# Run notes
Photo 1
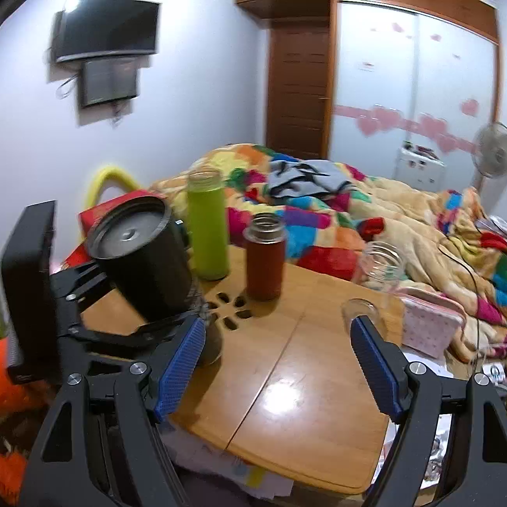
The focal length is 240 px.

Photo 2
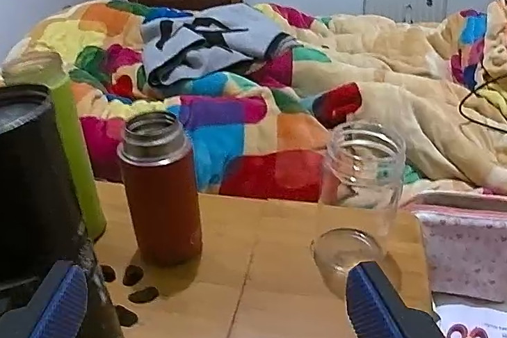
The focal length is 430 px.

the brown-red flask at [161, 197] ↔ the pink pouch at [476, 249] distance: 41 cm
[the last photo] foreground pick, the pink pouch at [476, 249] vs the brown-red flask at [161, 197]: The brown-red flask
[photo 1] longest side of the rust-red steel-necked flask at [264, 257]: 14 cm
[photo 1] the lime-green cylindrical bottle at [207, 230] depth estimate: 35 cm
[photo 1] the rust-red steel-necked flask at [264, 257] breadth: 6 cm
